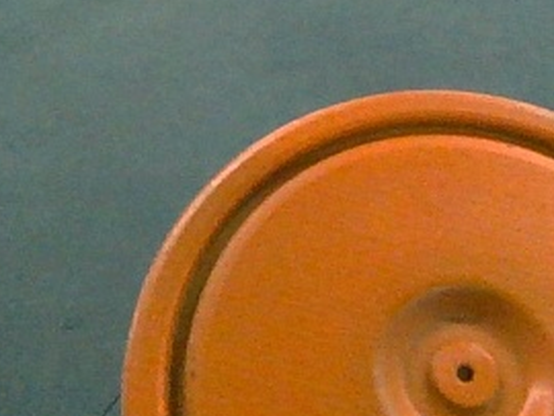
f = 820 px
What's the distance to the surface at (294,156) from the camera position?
67 millimeters.
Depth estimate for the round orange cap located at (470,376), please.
67 millimeters.
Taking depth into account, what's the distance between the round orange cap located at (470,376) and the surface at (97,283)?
408 millimeters.
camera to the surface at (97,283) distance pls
457 millimeters.
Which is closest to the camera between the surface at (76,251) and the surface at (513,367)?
The surface at (513,367).
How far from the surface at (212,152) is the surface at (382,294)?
520 millimeters.
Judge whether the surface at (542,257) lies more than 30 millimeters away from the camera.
Yes.
